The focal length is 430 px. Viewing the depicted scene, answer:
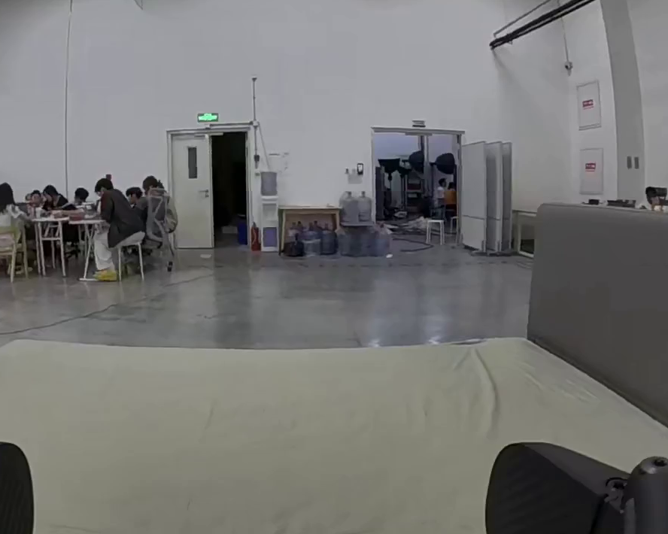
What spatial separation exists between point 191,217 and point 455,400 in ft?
21.443

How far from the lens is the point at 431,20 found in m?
6.745

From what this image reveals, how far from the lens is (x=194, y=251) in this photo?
6701 millimetres

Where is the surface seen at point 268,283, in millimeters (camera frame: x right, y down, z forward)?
(-739, 186, 4797)

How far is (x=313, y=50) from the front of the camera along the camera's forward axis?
6599 millimetres

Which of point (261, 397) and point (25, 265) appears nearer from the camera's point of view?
point (261, 397)

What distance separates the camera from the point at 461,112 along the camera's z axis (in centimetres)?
710.1

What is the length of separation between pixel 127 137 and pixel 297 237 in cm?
337.8

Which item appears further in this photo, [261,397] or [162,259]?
[162,259]

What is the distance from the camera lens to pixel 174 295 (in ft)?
13.431

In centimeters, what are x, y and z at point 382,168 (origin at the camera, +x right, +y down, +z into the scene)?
(89.0, -172.5, 748.1)

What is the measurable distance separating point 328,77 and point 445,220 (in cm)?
339.1

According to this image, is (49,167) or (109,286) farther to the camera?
(49,167)

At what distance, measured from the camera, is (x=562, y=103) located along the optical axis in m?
7.257

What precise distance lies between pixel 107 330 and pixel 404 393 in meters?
2.583

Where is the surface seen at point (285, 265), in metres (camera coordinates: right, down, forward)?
(-0.667, -0.025, 5.892)

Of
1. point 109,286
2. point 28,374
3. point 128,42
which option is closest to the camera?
point 28,374

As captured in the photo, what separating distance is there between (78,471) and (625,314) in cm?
138.2

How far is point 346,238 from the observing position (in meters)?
6.536

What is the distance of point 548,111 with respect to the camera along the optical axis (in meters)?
7.259

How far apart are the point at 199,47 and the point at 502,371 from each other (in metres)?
7.006

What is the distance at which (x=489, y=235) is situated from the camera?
6.578 metres

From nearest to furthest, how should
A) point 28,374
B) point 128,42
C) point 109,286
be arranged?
point 28,374 < point 109,286 < point 128,42
